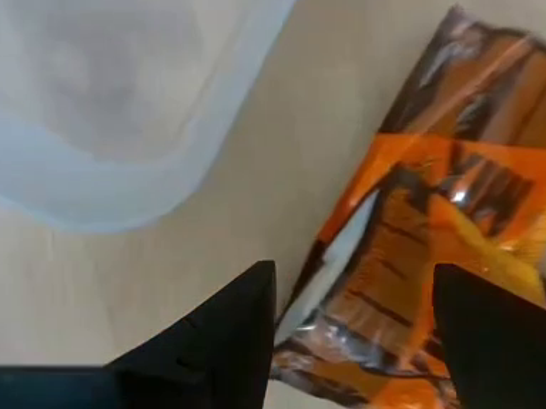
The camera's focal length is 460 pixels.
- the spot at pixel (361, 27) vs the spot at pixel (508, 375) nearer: The spot at pixel (508, 375).
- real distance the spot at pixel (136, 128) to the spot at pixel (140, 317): 5.4 cm.
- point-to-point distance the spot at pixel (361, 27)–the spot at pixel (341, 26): 0.7 cm.
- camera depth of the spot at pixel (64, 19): 12.5 cm.
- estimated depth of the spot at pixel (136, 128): 13.0 cm.
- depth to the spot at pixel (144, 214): 13.4 cm.
